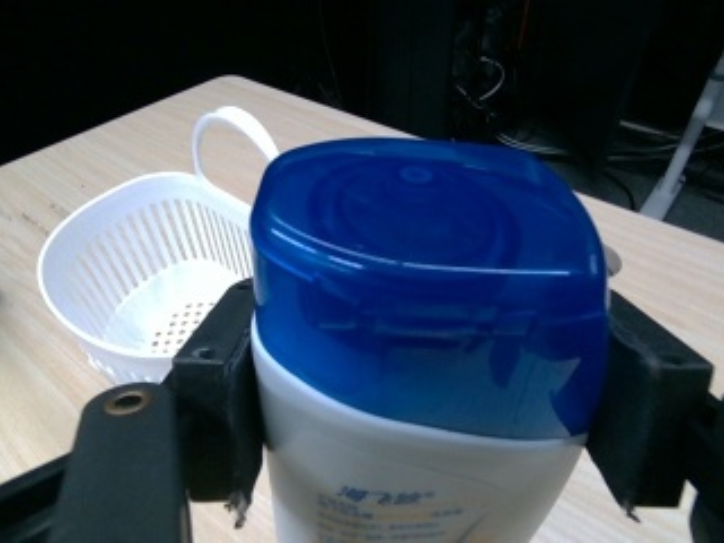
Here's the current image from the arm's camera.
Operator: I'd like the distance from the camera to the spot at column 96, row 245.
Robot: Approximately 11.9 in
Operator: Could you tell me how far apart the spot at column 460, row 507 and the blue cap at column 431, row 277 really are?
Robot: Approximately 1.5 in
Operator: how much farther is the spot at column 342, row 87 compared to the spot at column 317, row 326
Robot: Approximately 62.4 in
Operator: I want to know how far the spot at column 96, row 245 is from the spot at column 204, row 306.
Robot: Approximately 3.5 in
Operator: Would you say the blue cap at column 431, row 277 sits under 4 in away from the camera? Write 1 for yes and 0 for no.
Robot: 1
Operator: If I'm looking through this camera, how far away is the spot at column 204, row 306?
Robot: Approximately 14.4 in
